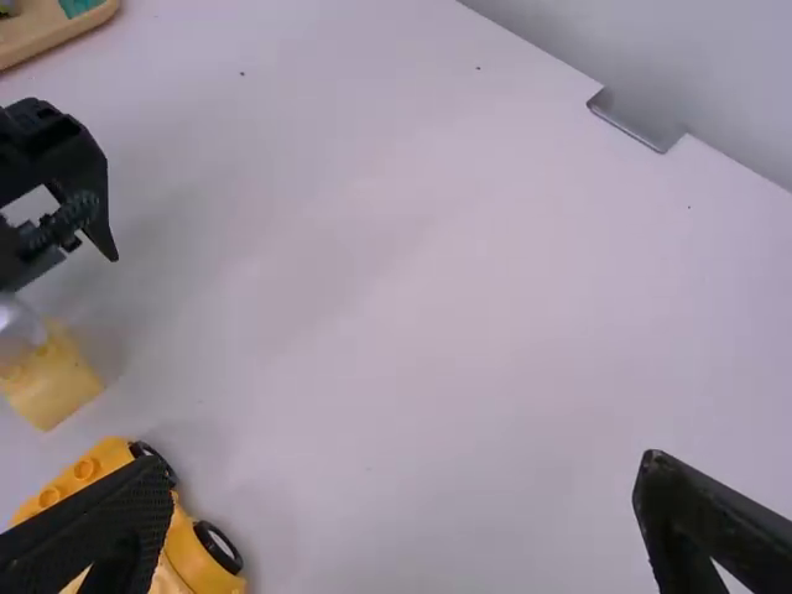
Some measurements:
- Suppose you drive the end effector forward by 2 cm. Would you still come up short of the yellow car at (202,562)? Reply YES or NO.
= YES
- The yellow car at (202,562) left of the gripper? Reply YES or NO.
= YES
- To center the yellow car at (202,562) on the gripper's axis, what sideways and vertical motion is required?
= 7.6 cm left, 9.7 cm down
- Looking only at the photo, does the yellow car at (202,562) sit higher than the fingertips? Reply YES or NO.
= NO
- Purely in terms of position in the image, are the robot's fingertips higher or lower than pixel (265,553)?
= higher
